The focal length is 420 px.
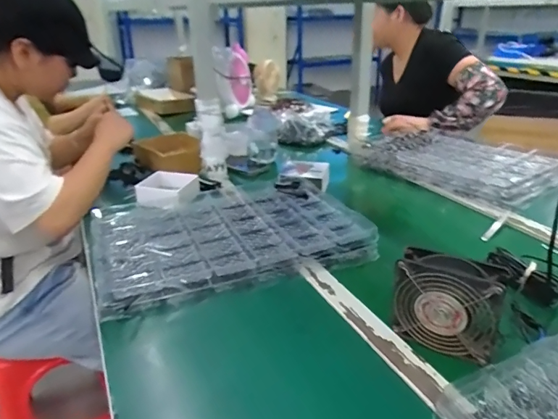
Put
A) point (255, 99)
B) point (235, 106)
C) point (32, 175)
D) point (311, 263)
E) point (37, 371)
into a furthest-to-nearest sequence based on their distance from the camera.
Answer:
point (255, 99)
point (235, 106)
point (37, 371)
point (32, 175)
point (311, 263)

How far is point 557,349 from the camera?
0.489 metres

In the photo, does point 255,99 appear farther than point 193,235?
Yes

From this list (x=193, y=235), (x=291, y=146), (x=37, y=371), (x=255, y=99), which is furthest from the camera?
(x=255, y=99)

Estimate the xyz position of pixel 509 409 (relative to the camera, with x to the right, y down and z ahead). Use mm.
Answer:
(227, 198, 418)

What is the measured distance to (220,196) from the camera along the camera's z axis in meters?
0.931

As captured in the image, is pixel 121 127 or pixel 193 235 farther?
pixel 121 127

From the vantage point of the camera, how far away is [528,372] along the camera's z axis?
1.515 ft

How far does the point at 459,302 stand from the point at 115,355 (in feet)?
1.414

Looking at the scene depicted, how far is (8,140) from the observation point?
2.675ft

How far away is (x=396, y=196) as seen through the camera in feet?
3.901

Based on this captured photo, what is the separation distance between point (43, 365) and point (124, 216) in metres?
0.516

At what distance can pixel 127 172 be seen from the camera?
3.906 ft

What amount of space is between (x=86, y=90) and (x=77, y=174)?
5.193 feet

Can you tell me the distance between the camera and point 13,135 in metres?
0.825

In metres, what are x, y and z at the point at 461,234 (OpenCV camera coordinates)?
(0.446, 0.061, 1.032)

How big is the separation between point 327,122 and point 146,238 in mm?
960

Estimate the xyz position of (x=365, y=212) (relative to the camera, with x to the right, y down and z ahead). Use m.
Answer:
(0.278, 0.008, 1.357)

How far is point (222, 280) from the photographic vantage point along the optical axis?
632 millimetres

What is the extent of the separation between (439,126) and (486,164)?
0.429 meters

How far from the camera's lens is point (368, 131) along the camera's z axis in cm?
127.0

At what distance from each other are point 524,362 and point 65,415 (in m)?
1.647

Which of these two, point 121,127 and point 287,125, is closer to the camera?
point 121,127
